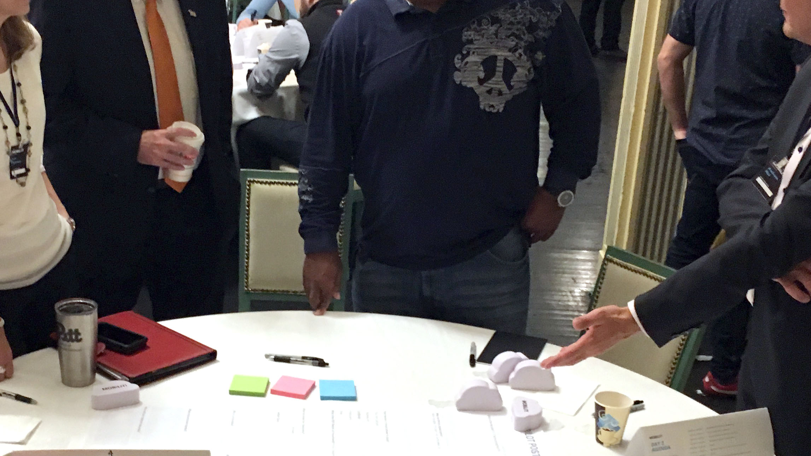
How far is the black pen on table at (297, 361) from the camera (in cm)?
223.4
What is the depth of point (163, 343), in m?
2.189
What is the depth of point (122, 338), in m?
2.230
